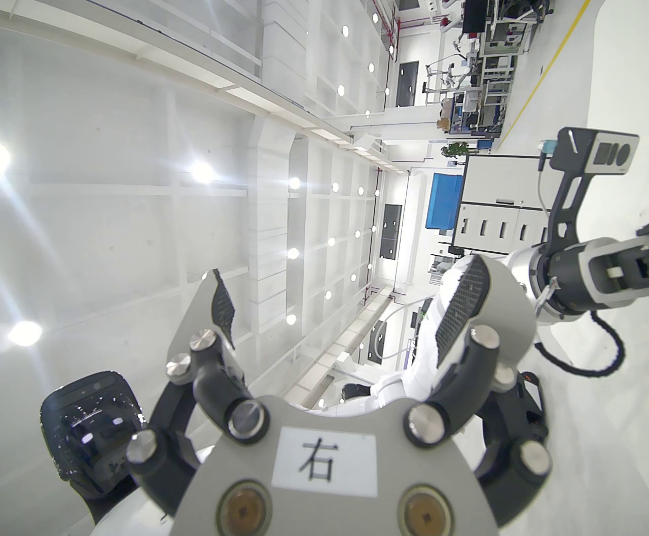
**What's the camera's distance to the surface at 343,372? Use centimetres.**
544.7 centimetres

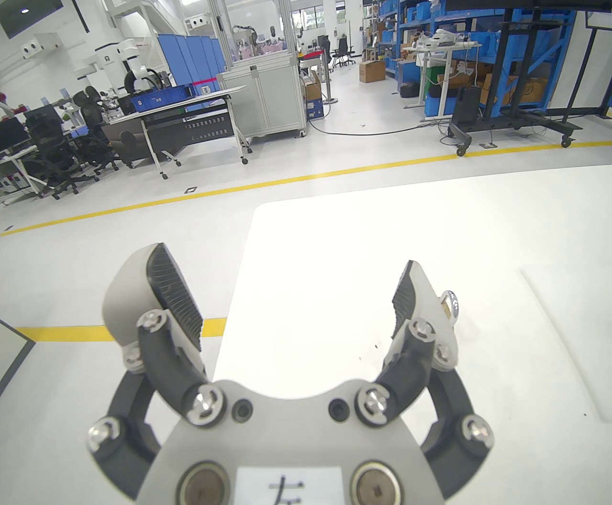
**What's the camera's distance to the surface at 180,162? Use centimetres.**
318.7 centimetres

